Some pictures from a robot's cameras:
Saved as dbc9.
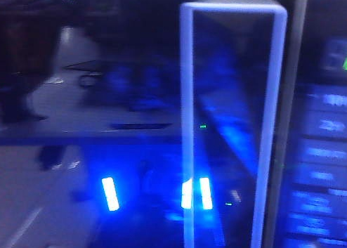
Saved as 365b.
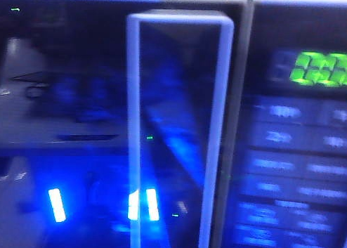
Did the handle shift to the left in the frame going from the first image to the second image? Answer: yes
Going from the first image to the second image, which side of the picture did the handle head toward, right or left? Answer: left
